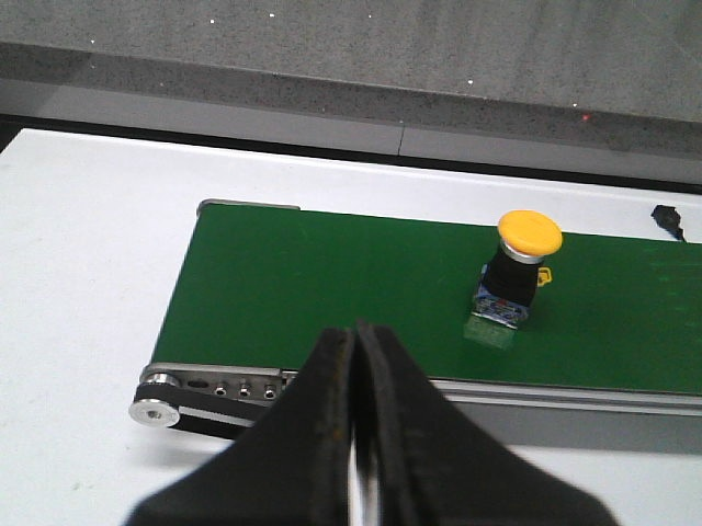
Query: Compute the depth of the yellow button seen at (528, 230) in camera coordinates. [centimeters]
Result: It's 33.5cm away.
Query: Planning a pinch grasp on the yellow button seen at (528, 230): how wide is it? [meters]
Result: Roughly 0.037m.
